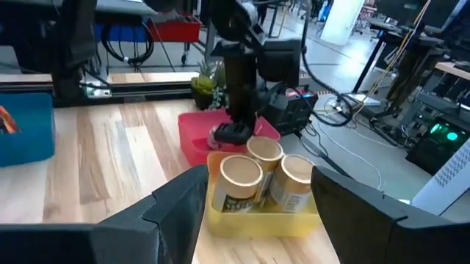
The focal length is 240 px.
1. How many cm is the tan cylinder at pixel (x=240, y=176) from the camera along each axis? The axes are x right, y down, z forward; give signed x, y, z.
0.3, 5.8, 32.0
